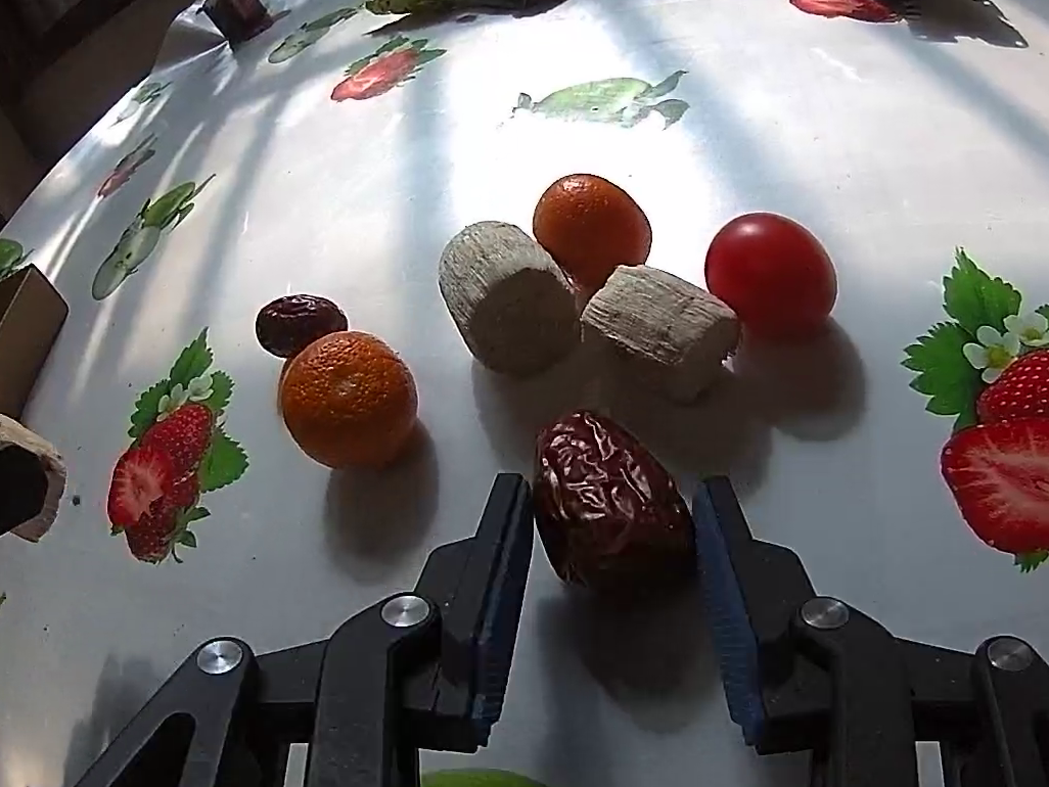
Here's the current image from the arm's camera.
how wide the tomato is? Answer: 3 cm
What is the depth value of the tomato? Answer: 14 cm
